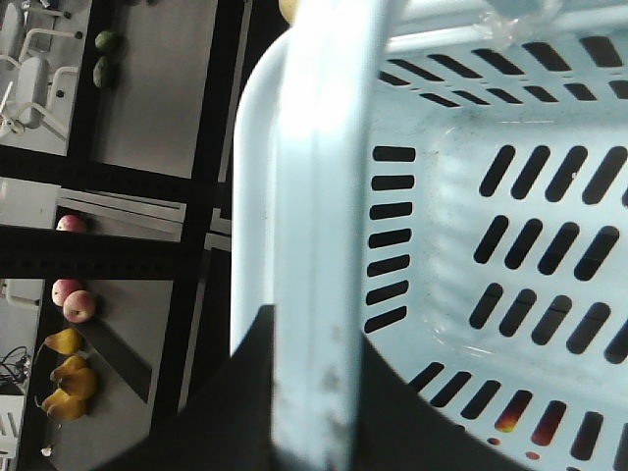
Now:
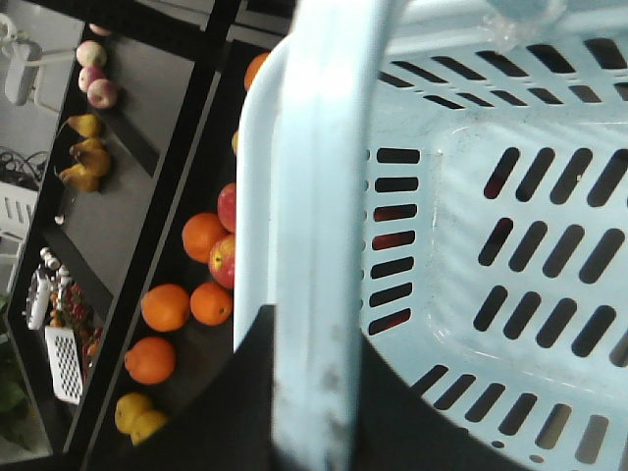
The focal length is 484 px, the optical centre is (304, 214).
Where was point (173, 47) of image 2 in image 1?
[151, 274]
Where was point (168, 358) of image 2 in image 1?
out of view
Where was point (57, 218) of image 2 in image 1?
[44, 450]
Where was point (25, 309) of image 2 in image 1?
out of view
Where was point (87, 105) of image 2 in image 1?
[64, 320]
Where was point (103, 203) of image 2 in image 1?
[93, 428]
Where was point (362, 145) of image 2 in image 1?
moved
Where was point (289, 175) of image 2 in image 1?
moved
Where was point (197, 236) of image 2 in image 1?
out of view
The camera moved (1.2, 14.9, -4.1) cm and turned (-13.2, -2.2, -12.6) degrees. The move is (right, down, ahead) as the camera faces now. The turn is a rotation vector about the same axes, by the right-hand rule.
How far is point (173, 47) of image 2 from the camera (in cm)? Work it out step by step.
Match in image 1: (151, 274)
Lens distortion: small
Without the rotation = (151, 274) rotated by (13.2, 2.2, 12.6) degrees = (173, 130)
Shift in y = 130 - 47 = 83 px
Pixels from centre = 130 - 214 = -84 px
Depth = (focal length · move down - pixels from centre · move ahead) / shift = (484 · 14.9 - (-84) · (-4.1)) / 83 = (7211.6 - 344.4) / 83 = 6867.2 / 83 = 82.7 cm
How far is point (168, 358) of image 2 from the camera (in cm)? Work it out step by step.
Match in image 1: out of view, so can't triangulate
Estimated depth ≈ 96.5 cm
